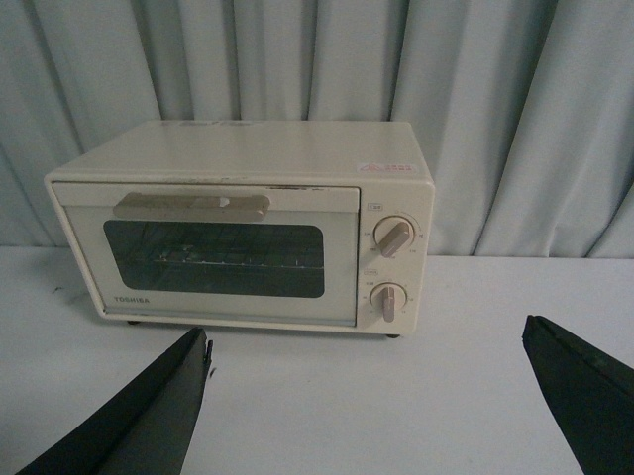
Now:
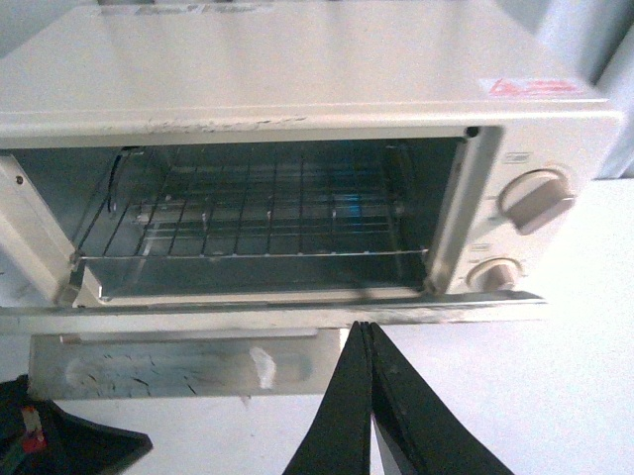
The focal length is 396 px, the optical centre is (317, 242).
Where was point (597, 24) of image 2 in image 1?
[492, 140]
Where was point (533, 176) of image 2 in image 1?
[389, 220]
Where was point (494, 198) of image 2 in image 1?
[370, 234]
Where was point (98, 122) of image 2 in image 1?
[141, 174]
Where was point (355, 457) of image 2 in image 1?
on the gripper
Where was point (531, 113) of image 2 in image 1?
[376, 180]
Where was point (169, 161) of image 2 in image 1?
hidden
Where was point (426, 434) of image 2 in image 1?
on the gripper
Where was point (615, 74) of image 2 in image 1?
[514, 174]
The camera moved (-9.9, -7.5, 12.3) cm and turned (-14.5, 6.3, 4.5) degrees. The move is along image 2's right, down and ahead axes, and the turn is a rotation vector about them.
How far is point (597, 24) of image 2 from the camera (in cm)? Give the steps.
In image 1: (492, 140)
Lens distortion: small
With the camera's turn undone = (492, 140) rotated by (14.5, -6.3, -4.5) degrees = (445, 17)
Parallax in x = 445 - 597 = -152 px
Pixels from centre = 445 - 317 = 128 px
Depth = (focal length * move right - pixels from centre * move ahead) / parallax = (396 * (-9.9) - 128 * 12.3) / (-152) = (-3920.4 - 1574.4) / (-152) = -5494.8 / (-152) = 36.1 cm
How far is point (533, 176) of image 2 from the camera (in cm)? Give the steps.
In image 1: (389, 220)
Lens distortion: small
With the camera's turn undone = (389, 220) rotated by (14.5, -6.3, -4.5) degrees = (341, 113)
Parallax in x = 341 - 533 = -192 px
Pixels from centre = 341 - 317 = 24 px
Depth = (focal length * move right - pixels from centre * move ahead) / parallax = (396 * (-9.9) - 24 * 12.3) / (-192) = (-3920.4 - 295.2) / (-192) = -4215.6 / (-192) = 22.0 cm
